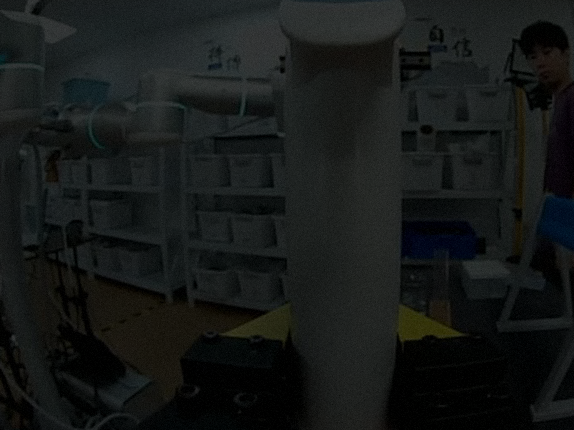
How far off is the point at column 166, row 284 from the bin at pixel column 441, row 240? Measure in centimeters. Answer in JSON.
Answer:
{"answer_cm": 219}
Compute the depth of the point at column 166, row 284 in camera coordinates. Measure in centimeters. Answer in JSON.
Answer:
{"answer_cm": 285}
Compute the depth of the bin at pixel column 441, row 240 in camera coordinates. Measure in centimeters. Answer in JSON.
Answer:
{"answer_cm": 195}
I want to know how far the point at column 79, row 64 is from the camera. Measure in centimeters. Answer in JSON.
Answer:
{"answer_cm": 387}
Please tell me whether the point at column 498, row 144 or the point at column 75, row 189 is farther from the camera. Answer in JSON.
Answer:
{"answer": "point at column 75, row 189"}
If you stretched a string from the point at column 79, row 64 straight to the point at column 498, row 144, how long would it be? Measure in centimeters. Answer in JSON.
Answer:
{"answer_cm": 495}
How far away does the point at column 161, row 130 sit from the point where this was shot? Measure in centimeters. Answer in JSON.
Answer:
{"answer_cm": 75}
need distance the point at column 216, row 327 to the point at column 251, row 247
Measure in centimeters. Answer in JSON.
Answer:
{"answer_cm": 64}
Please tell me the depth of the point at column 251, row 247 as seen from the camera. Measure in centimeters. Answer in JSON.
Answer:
{"answer_cm": 250}
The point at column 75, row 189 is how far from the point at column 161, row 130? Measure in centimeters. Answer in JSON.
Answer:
{"answer_cm": 360}
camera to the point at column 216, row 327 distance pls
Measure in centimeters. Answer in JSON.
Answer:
{"answer_cm": 241}
